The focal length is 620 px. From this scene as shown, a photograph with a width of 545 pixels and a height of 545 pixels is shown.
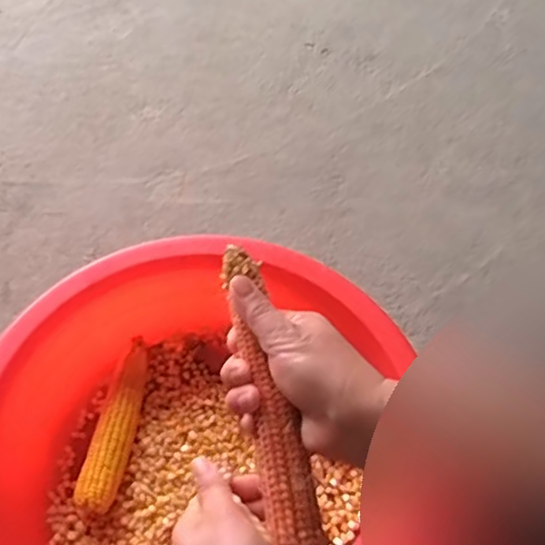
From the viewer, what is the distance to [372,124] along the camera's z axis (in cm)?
106.7

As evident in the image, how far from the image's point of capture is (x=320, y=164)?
1.043 metres

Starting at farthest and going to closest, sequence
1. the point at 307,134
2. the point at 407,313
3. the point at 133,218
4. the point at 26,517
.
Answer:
the point at 307,134
the point at 133,218
the point at 407,313
the point at 26,517

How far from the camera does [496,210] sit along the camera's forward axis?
995 mm

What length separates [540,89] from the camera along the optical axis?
1073 mm

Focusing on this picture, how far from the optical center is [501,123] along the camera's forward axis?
1.052m

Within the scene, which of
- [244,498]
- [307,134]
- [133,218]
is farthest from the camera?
[307,134]

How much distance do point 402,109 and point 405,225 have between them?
0.242 metres

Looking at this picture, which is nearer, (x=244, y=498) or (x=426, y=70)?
(x=244, y=498)

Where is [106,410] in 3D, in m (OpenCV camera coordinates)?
(-0.209, 0.174, 0.763)

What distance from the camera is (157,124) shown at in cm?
107.8

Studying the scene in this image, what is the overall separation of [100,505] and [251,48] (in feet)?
2.764

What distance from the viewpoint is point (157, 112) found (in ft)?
3.574

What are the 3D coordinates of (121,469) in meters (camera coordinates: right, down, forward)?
(-0.183, 0.239, 0.733)

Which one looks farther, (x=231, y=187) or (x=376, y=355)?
(x=231, y=187)

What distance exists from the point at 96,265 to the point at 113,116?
0.438 metres

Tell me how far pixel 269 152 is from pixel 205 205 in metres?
0.147

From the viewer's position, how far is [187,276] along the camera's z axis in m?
0.814

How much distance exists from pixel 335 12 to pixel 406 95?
0.785ft

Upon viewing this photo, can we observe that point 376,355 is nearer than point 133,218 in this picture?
Yes

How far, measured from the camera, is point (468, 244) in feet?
3.099

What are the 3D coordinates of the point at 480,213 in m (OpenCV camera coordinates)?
(0.327, -0.093, 0.986)

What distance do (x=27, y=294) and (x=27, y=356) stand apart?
0.216 meters
